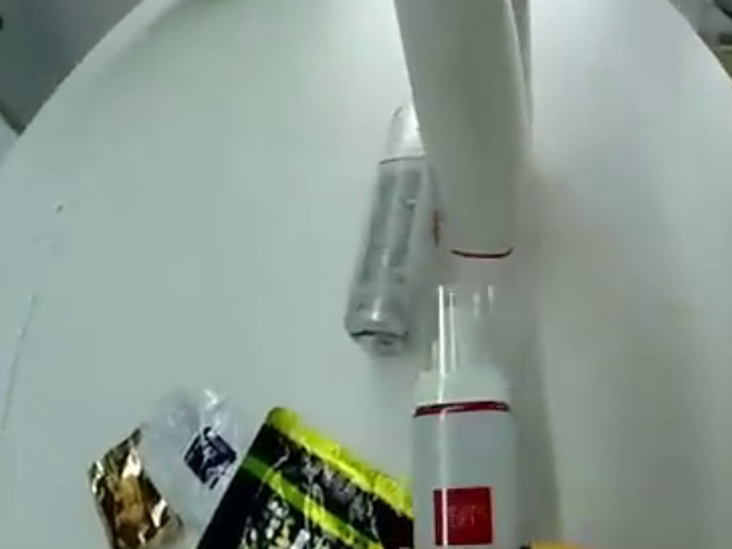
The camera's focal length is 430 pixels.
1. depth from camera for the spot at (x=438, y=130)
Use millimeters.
99mm or so.
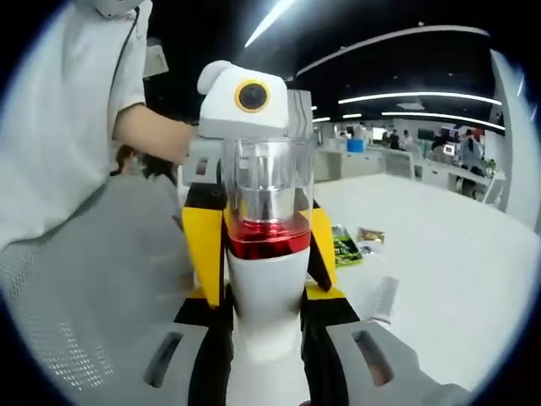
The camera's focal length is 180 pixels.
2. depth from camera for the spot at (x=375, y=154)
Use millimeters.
2483mm or so.
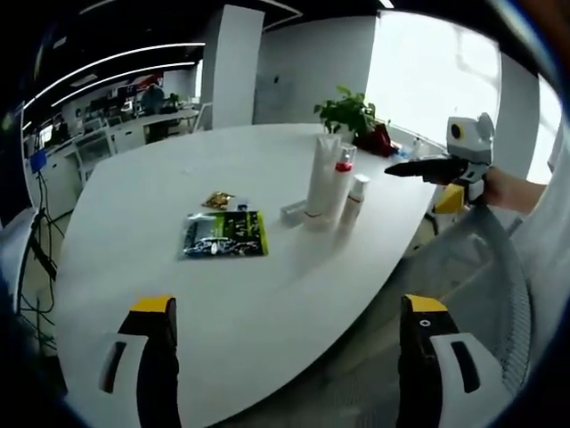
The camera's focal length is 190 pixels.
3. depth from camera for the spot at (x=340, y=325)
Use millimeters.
219mm or so.
